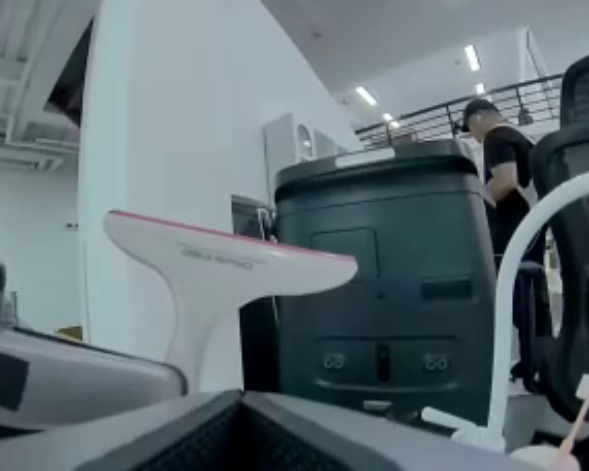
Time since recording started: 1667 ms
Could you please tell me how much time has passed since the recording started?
1667 ms have passed since the recording started.
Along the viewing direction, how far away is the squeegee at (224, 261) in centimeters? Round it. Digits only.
14
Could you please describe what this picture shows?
A white squeegee with a pink edge stands in the foreground, with a large dark case-like object behind it and a person in a black cap and dark top in the background.
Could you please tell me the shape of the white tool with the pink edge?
Roughly T-shaped
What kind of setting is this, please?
An indoor room with white walls
